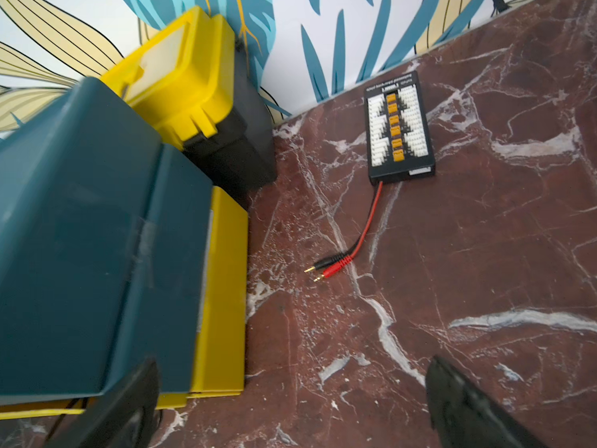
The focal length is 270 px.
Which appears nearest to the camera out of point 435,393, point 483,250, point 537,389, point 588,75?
point 435,393

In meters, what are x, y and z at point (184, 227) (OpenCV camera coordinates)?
(-0.111, 0.003, 0.258)

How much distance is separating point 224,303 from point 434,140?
28.8 centimetres

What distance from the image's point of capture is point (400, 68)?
0.386 metres

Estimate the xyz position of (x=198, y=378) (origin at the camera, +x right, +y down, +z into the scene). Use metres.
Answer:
(-0.085, 0.121, 0.227)

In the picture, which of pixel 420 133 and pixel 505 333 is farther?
pixel 420 133

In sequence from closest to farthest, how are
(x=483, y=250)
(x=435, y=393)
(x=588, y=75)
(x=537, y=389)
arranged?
(x=435, y=393) → (x=537, y=389) → (x=483, y=250) → (x=588, y=75)

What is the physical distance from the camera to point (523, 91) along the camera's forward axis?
29.1cm

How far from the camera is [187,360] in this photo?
0.223 meters

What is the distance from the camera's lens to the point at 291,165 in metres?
0.393

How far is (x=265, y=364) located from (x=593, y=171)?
1.120ft

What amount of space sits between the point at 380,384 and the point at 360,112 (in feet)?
1.011

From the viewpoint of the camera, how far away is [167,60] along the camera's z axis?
284 mm

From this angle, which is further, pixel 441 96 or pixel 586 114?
pixel 441 96

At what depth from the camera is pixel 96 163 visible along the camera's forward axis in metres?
0.193

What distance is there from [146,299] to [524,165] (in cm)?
35.1

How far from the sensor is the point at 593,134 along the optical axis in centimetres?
24.7

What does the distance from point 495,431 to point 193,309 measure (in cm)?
22.8

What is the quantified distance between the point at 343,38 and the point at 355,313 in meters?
0.349

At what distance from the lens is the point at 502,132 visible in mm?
282

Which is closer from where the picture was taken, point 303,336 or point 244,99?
point 303,336

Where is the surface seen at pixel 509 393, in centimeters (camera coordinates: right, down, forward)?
(15.2, 11.4, 20.2)

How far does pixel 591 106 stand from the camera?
25.7 cm
